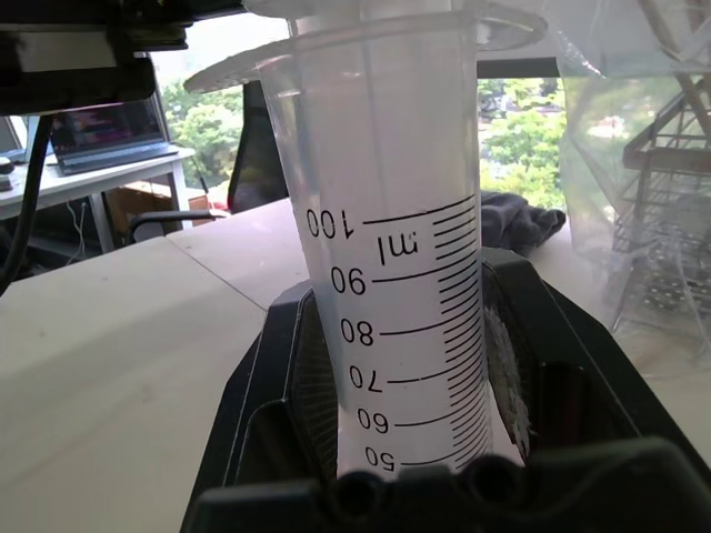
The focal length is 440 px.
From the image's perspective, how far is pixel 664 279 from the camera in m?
0.26

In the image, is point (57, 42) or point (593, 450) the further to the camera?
point (57, 42)

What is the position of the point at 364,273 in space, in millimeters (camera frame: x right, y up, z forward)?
(3, -1, 77)

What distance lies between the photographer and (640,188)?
0.24 meters

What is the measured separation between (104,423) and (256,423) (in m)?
0.25

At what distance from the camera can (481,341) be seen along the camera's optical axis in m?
0.09

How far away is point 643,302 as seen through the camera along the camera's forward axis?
27.2 cm

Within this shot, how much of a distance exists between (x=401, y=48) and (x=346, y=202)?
0.082 ft

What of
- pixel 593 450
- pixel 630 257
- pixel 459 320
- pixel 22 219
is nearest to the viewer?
pixel 593 450

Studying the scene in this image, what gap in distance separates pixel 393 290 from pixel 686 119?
0.24 metres

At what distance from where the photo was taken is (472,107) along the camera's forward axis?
75mm

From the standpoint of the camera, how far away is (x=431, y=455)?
9.0cm

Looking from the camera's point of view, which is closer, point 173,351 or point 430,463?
point 430,463

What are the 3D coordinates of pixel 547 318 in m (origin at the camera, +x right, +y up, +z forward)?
(0.031, -0.008, 0.068)

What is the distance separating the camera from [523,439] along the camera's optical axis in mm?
70

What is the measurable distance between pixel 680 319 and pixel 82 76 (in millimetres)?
343

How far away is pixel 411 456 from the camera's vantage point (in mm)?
90

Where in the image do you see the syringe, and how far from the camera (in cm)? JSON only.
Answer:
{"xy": [390, 257], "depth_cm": 7.5}
